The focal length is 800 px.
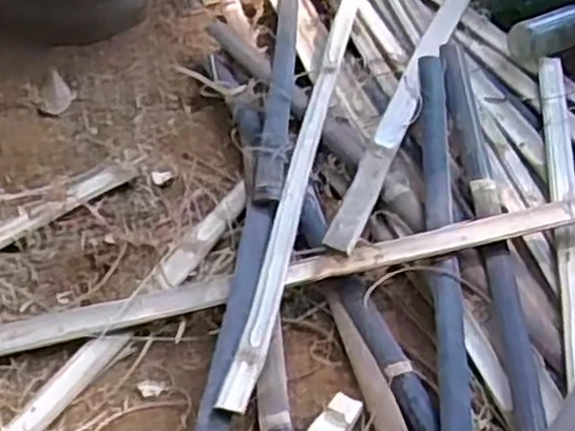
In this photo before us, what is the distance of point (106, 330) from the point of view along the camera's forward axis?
0.86 metres

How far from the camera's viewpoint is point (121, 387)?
0.83 metres

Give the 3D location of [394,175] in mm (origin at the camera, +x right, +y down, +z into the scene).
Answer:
(140, -52, 1051)

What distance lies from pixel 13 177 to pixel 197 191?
0.23 metres

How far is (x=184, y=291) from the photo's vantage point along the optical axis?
89.8 cm

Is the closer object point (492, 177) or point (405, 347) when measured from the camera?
point (405, 347)

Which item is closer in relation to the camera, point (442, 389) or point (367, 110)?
point (442, 389)

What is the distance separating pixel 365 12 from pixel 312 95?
8.51 inches

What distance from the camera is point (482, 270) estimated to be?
90.8 cm

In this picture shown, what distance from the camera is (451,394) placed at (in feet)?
2.62

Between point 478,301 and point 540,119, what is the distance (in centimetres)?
34.5

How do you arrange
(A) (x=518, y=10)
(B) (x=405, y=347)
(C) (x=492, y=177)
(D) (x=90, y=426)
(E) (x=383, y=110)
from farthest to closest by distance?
(A) (x=518, y=10)
(E) (x=383, y=110)
(C) (x=492, y=177)
(B) (x=405, y=347)
(D) (x=90, y=426)

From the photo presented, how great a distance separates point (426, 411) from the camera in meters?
0.79

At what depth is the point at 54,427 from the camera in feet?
2.57

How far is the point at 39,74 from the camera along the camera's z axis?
1.20 metres

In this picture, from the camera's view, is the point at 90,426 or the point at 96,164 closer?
the point at 90,426

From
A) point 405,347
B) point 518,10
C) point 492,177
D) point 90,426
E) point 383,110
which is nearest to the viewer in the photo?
point 90,426

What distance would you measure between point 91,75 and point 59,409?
57.6 cm

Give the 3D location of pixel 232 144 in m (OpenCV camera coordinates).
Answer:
(-0.073, -0.094, 1.105)

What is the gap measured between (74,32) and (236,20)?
245 millimetres

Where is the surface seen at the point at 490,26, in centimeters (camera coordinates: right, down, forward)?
(31.7, -29.4, 125.7)

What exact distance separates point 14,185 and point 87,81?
22.4 cm

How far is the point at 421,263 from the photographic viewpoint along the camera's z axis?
0.92 m
